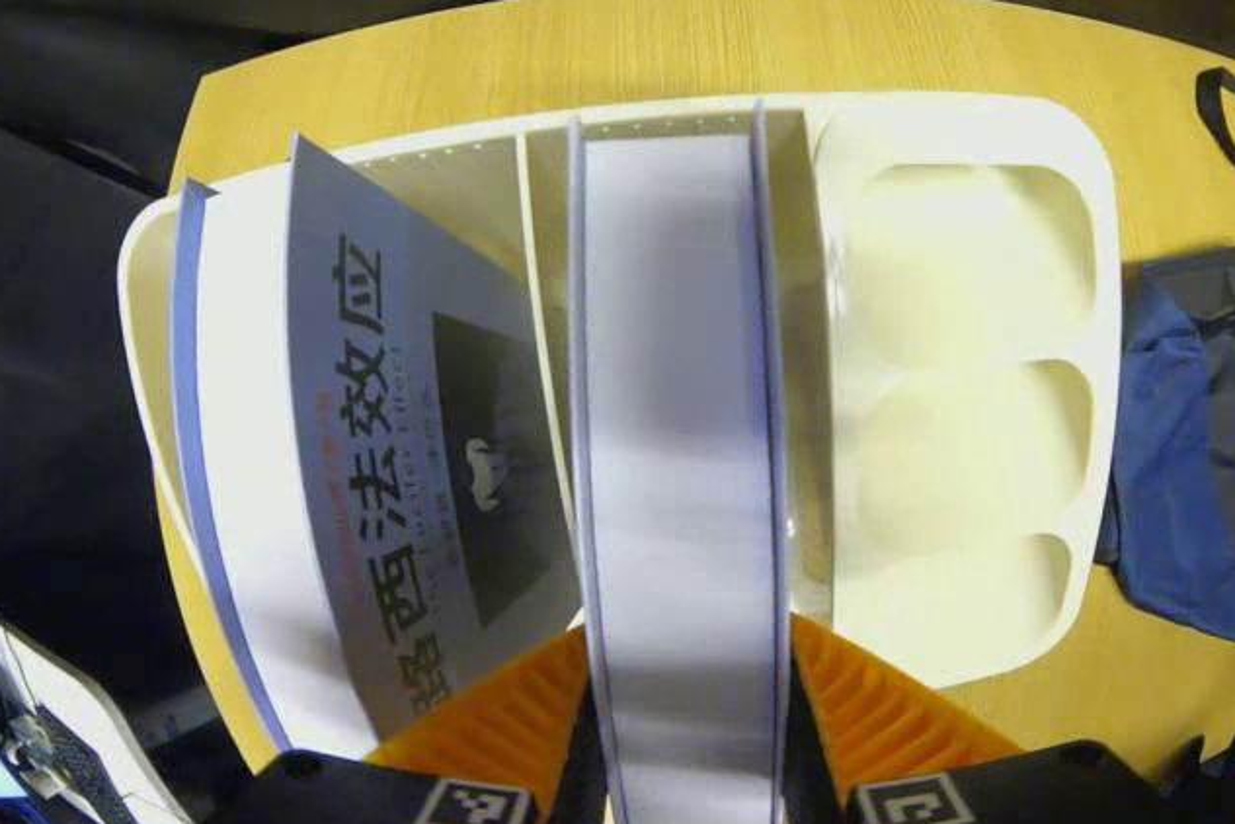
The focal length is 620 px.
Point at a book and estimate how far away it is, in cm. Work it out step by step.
Location: (676, 364)
Opposite edges: (574, 488), (784, 479)
Span in the image = √((784 - 574)² + (488 - 479)²) = 210 px
Real span ≈ 3.9 cm
Distance = focal length × real span / span in the image = 620 × 3.9 / 210 = 11.5 cm
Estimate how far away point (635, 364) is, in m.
0.112
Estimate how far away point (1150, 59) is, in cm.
33.7
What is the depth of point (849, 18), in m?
0.336
